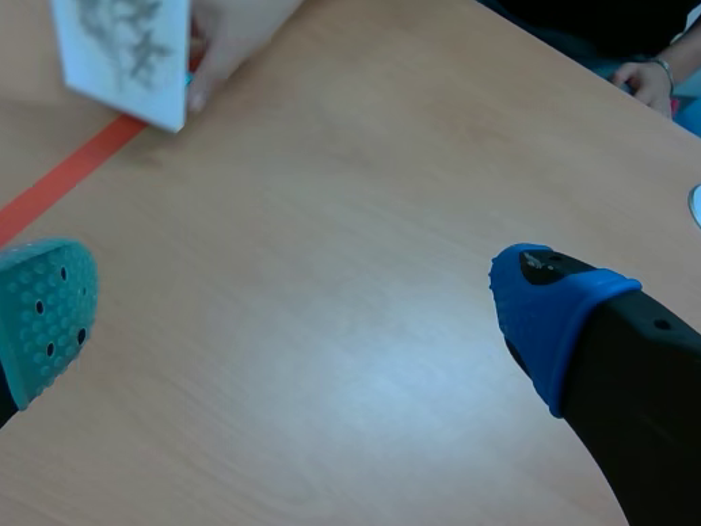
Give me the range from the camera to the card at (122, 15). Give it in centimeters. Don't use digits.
Thirty centimetres
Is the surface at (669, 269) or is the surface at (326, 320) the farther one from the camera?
The surface at (669, 269)
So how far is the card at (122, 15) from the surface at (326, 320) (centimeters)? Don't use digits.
Twenty-two centimetres
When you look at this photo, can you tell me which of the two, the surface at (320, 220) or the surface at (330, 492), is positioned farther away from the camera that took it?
The surface at (320, 220)
